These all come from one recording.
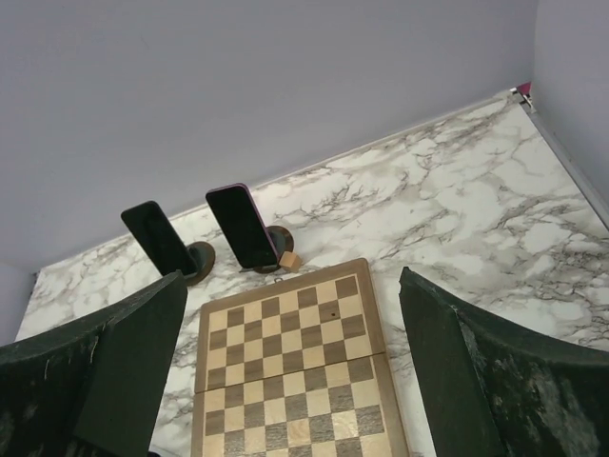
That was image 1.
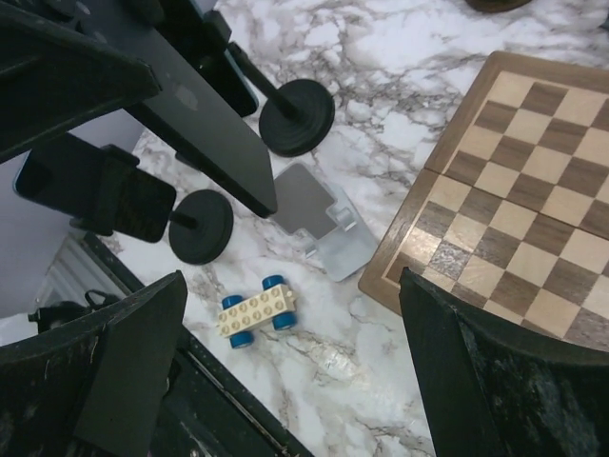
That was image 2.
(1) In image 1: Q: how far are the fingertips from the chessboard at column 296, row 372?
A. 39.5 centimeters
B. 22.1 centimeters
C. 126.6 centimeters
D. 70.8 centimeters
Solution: A
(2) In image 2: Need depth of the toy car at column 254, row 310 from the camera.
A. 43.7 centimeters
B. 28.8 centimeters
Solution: A
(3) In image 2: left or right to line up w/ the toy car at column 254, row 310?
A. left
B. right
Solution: A
